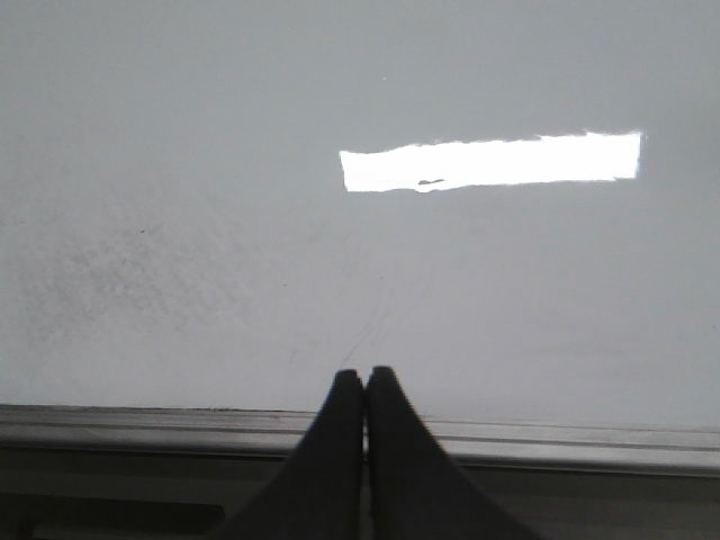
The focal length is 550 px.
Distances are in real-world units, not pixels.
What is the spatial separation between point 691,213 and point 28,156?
1.334 feet

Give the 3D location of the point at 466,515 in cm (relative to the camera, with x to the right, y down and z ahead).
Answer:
(1.2, 3.0, 6.5)

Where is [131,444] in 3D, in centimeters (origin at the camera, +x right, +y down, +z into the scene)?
(-12.5, 10.0, 29.6)

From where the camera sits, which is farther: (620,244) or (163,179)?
(163,179)

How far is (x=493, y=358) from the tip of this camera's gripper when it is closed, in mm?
180

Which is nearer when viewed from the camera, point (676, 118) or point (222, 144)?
point (676, 118)

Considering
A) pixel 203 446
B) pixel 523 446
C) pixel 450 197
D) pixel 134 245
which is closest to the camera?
pixel 523 446

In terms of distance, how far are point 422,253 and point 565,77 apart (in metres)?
0.13

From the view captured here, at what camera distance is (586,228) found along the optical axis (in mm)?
296

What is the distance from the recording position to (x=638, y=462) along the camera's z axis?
253 millimetres

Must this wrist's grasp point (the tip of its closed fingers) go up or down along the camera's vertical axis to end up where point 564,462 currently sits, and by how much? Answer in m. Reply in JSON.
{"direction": "down", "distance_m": 0.064}

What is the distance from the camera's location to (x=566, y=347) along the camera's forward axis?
0.917 feet

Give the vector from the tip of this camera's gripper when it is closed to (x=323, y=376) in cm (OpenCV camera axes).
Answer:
(-2.3, 3.2, 17.9)

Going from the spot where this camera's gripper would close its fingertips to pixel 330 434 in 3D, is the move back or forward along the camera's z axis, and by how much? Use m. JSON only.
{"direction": "back", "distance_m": 0.031}

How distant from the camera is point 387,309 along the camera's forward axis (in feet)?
0.99

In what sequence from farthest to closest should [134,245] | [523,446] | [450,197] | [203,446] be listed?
[134,245] > [450,197] > [203,446] > [523,446]

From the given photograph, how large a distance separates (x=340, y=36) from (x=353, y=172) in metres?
0.10

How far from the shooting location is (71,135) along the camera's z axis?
1.222 feet

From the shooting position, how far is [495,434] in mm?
271

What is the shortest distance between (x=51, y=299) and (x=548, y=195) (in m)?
0.30

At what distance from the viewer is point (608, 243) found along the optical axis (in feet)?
0.96

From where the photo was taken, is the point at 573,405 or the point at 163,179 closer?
the point at 573,405

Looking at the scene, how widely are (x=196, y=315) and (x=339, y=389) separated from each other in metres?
0.24

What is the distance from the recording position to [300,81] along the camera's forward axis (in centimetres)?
35.4

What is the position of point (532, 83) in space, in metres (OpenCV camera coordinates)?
(0.099, -0.102, 0.325)

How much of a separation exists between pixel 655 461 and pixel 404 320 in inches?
5.24

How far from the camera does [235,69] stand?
0.36 m
